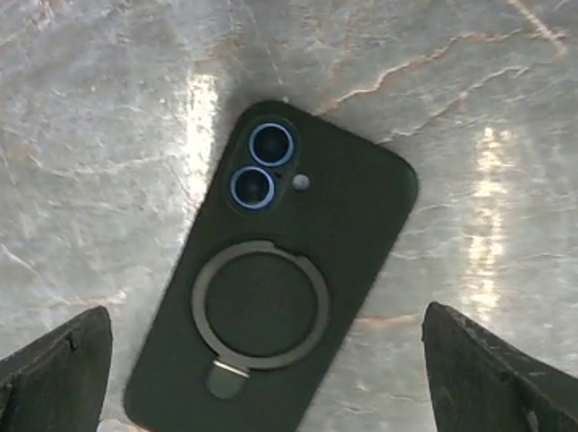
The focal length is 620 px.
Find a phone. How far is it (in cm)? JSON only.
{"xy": [306, 206], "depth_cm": 23.9}
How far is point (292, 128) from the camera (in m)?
0.230
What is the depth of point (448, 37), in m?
0.229
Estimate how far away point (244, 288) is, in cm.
24.8
